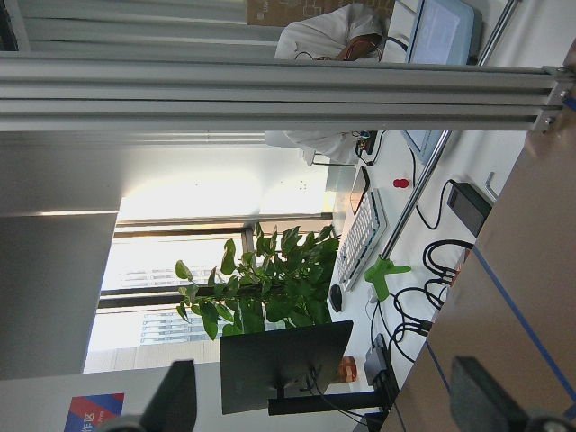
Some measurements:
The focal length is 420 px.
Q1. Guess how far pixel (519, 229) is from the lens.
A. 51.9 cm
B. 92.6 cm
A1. A.

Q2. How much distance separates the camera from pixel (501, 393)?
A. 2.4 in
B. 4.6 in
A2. B.

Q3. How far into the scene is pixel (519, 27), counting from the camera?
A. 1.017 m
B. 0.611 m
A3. B.

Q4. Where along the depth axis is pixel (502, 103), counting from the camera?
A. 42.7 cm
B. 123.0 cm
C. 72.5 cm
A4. A.

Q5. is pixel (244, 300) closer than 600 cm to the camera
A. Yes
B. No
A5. A.

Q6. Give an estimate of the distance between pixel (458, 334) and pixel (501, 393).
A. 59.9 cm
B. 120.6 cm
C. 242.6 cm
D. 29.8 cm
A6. A.

